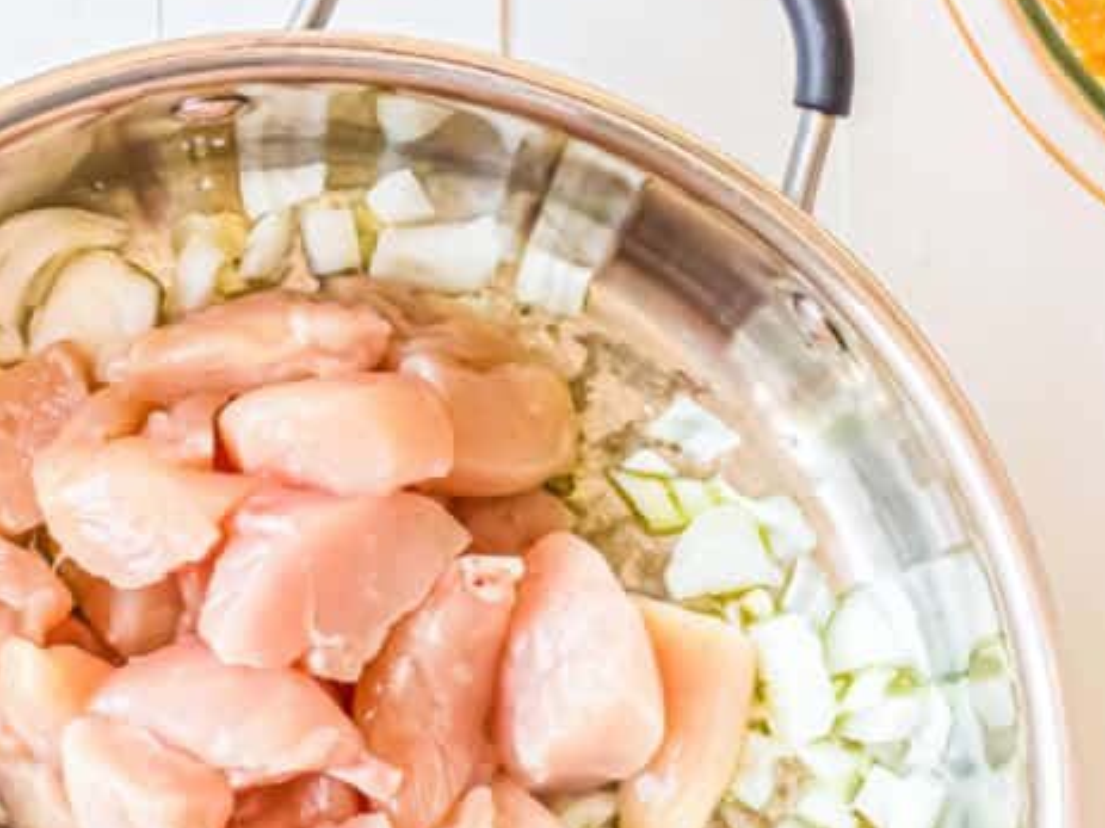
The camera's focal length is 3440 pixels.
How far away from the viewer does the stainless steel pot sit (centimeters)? 67.1 centimetres
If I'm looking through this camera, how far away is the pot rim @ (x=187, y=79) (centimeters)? 61.0 centimetres
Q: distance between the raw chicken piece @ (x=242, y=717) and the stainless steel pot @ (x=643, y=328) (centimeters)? 11.4 centimetres
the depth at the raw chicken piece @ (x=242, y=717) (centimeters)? 63.4 centimetres
